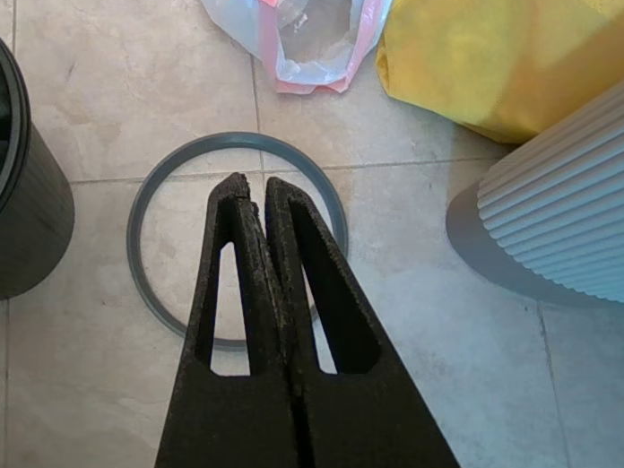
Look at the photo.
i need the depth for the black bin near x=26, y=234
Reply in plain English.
The estimated depth of the black bin near x=26, y=234 from the camera is 18.5 inches.
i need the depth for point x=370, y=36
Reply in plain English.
The estimated depth of point x=370, y=36 from the camera is 26.6 inches.
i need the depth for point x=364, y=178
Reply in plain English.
The estimated depth of point x=364, y=178 from the camera is 28.0 inches.
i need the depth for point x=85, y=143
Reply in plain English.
The estimated depth of point x=85, y=143 from the camera is 25.8 inches.
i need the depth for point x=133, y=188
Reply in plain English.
The estimated depth of point x=133, y=188 from the camera is 25.8 inches.
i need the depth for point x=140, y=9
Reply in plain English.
The estimated depth of point x=140, y=9 from the camera is 27.3 inches.
